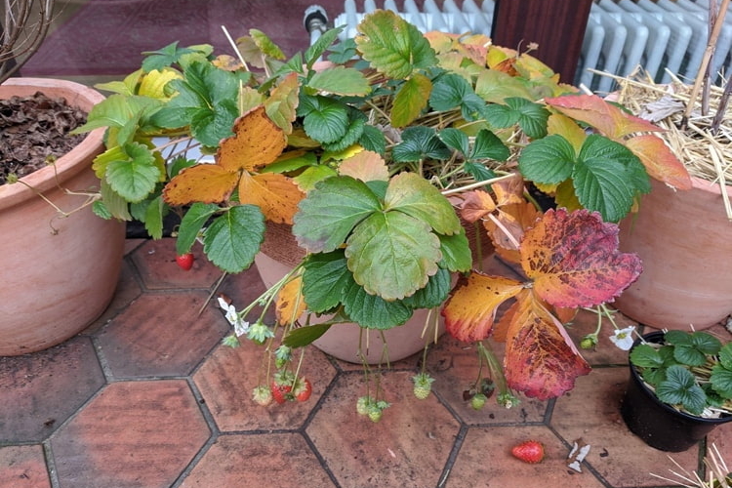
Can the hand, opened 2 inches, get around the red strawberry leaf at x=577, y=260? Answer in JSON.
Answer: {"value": false}
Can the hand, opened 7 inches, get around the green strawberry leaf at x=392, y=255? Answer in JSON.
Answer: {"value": true}
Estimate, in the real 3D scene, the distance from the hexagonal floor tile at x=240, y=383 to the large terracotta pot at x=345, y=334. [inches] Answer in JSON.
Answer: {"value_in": 6.3}
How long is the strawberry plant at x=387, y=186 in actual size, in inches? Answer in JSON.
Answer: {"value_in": 20.3}
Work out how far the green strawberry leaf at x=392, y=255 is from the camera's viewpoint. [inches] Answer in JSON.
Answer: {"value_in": 24.8}
